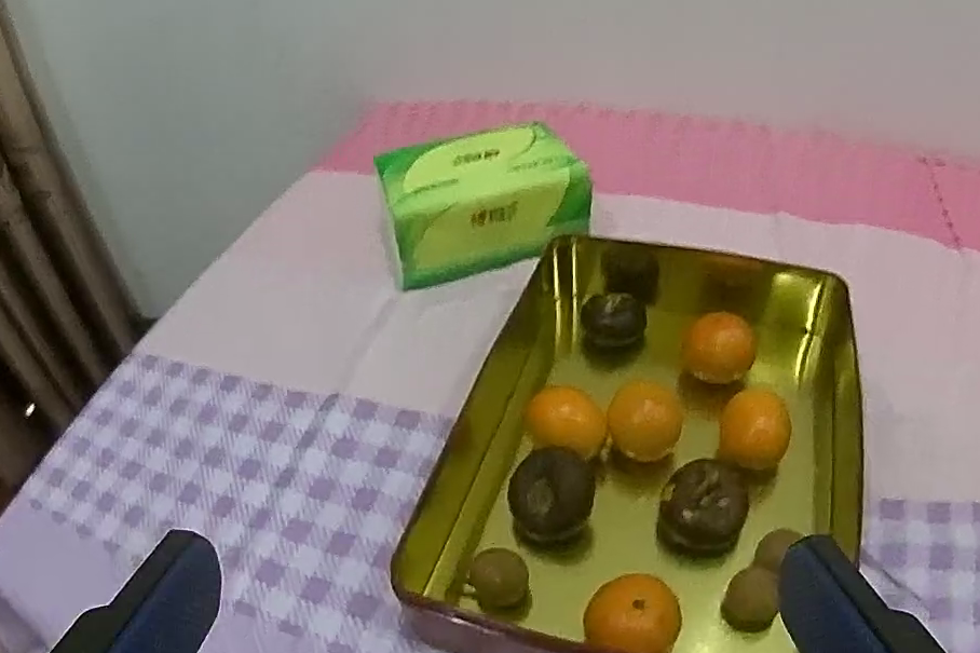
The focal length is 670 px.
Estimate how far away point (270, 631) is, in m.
0.271
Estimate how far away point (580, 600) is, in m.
0.272
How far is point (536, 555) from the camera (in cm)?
29.0
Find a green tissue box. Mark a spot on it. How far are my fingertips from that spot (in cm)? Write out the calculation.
Where the fingertips would meet: pixel (496, 515), depth ≈ 13.1 cm
Green tissue box: pixel (485, 201), depth ≈ 41.4 cm
Ahead = object depth − fingertip depth = 41.4 − 13.1 = 28.3 cm
Right of the fingertips ≈ -0.8 cm
Down from the fingertips ≈ -12.4 cm
Total distance = √(ahead² + right² + down²) = √(28.3² + (-0.8)² + (-12.4)²) = 30.9 cm
